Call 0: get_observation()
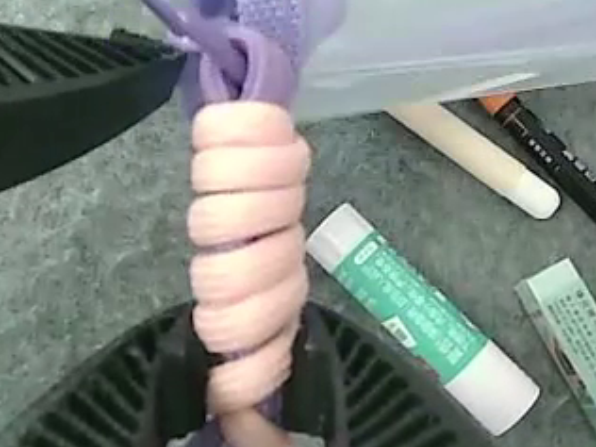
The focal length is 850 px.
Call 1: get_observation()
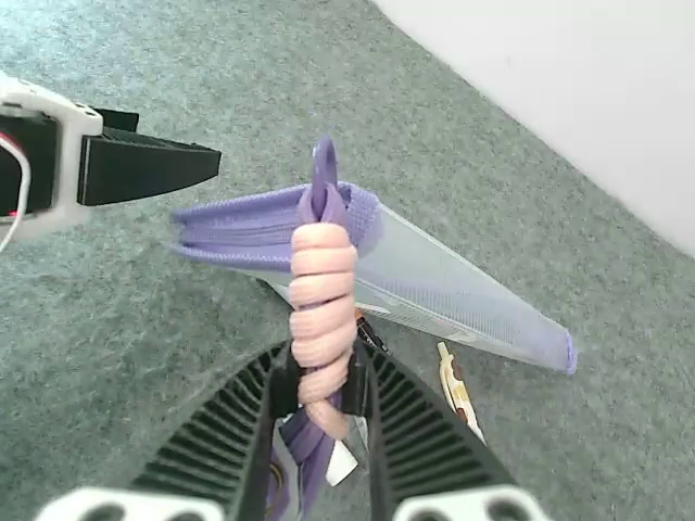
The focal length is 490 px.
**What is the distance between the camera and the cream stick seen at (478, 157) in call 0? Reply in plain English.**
The cream stick seen at (478, 157) in call 0 sits 26.7 cm from the camera.

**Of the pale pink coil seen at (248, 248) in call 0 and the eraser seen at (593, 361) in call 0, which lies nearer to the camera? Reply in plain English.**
Of the pale pink coil seen at (248, 248) in call 0 and the eraser seen at (593, 361) in call 0, the shallower in depth is the pale pink coil.

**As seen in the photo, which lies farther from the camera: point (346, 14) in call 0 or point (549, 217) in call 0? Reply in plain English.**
Of point (346, 14) in call 0 and point (549, 217) in call 0, the more distant from the viewpoint is point (549, 217) in call 0.

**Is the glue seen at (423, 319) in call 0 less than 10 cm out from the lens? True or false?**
False

